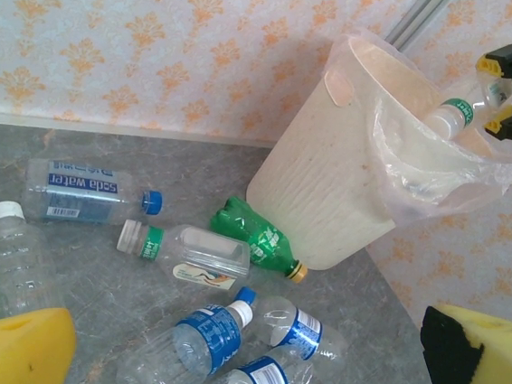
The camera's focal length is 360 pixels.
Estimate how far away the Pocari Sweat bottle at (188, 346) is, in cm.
35.4
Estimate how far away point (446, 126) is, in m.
0.403
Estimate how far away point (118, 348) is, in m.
0.370
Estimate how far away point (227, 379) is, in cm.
36.1
